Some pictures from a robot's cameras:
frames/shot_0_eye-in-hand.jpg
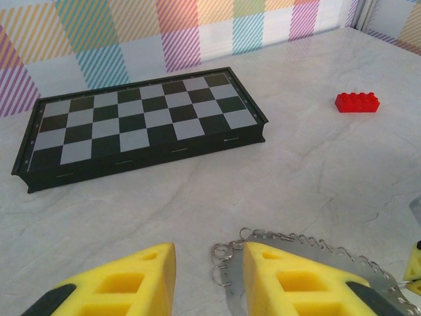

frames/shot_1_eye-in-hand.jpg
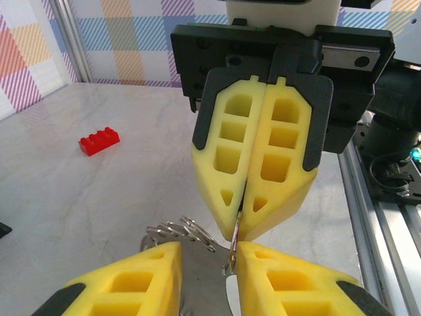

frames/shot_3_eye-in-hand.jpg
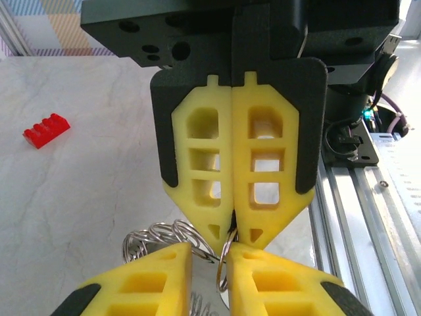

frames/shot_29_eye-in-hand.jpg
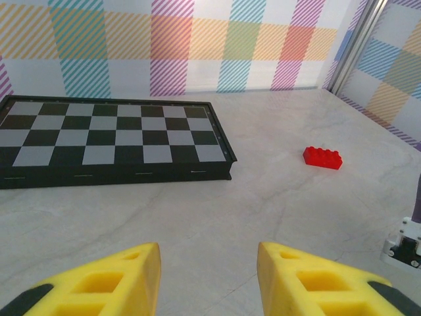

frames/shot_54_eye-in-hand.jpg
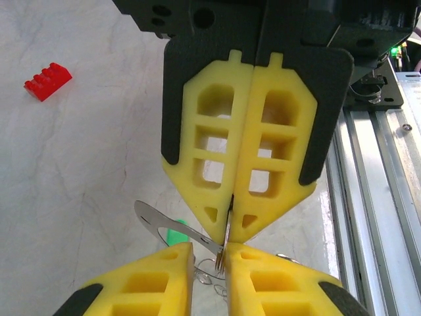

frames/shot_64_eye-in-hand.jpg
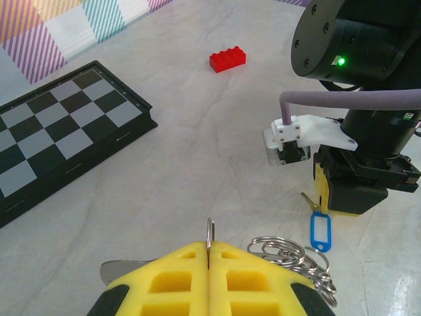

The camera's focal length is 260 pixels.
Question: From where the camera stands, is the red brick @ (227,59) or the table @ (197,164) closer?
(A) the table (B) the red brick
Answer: (A)

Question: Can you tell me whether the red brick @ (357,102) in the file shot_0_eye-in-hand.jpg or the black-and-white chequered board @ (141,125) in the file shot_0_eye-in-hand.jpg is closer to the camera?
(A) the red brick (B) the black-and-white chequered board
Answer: (B)

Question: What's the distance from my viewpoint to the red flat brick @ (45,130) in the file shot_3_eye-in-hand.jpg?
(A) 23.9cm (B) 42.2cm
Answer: (B)

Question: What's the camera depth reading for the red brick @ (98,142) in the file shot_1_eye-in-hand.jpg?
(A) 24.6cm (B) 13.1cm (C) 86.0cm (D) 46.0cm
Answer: (D)

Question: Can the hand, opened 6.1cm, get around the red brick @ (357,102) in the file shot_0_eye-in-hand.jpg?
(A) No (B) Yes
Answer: (B)

